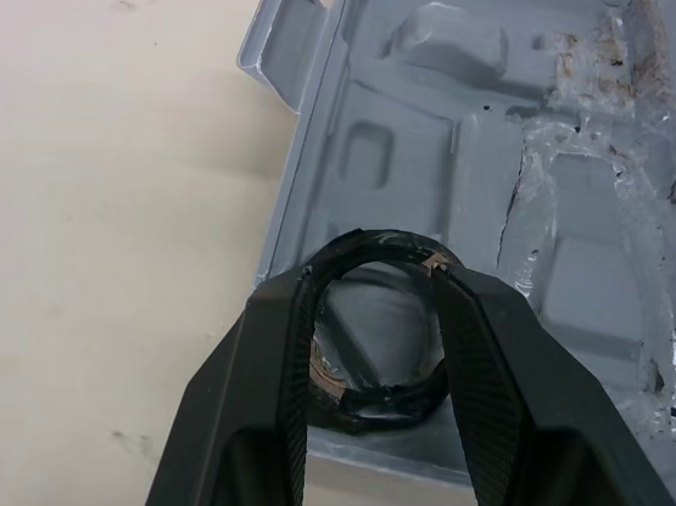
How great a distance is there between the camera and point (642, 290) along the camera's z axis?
0.13 metres

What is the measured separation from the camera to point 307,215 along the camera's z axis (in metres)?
0.12

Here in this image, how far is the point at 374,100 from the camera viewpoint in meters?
0.15

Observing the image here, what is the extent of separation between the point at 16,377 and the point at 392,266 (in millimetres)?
98

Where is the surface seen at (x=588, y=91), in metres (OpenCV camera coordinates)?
(0.082, -0.053, 0.153)

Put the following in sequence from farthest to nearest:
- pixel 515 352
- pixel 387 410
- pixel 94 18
pixel 94 18
pixel 387 410
pixel 515 352

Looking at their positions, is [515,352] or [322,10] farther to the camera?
[322,10]

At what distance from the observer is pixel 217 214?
139mm

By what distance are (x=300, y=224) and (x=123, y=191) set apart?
0.193 feet

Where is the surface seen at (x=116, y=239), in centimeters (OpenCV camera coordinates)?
(-6.3, -0.4, 13.4)

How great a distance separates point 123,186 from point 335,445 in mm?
97

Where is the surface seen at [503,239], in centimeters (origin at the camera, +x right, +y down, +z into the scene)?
(4.6, -0.4, 13.3)

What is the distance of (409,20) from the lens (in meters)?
0.15

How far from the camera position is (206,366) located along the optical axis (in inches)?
2.76

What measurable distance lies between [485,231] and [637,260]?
0.159ft

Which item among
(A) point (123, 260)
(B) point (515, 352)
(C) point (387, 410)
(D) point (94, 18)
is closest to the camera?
(B) point (515, 352)

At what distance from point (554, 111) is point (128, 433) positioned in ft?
0.50

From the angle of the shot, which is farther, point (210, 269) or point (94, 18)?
point (94, 18)

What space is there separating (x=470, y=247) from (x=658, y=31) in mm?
106

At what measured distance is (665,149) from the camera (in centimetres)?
14.2

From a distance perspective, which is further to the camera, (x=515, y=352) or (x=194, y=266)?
(x=194, y=266)

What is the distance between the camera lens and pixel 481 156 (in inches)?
5.16

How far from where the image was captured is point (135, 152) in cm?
14.6
